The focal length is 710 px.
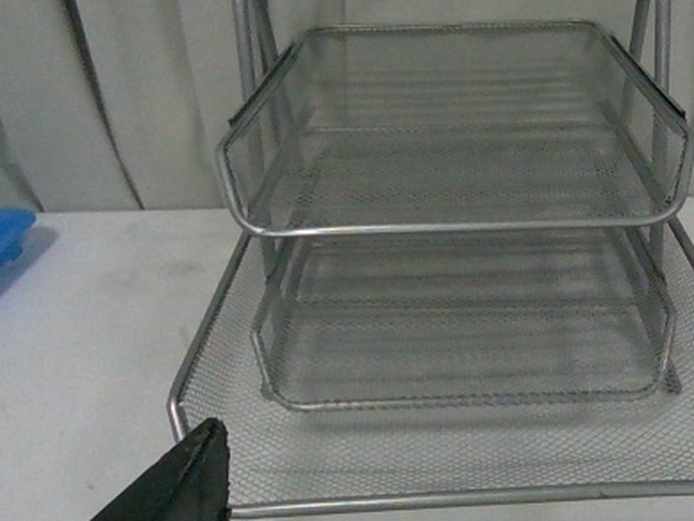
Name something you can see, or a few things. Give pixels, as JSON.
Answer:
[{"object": "rack", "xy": [462, 216]}]

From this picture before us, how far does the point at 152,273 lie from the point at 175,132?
14.6cm

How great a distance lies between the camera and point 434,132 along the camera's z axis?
0.661 metres

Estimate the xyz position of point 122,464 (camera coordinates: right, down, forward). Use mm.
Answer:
(-139, 128, 463)

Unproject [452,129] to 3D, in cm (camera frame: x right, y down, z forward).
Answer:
(10.0, -12.4, 66.5)

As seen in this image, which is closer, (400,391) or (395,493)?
(395,493)

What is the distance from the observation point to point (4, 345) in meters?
0.584

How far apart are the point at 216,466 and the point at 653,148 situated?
0.416 meters

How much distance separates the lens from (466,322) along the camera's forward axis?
54.5 cm

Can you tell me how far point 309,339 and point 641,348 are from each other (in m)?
0.247

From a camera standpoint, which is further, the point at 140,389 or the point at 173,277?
the point at 173,277

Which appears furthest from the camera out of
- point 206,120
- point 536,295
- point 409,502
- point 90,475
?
point 206,120

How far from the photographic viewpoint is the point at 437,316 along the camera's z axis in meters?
0.556

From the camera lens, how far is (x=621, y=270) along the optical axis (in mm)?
579

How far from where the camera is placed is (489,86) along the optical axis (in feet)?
2.111

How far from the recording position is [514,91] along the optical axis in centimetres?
64.1

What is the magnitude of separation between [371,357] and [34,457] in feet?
0.747

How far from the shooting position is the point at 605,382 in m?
0.476
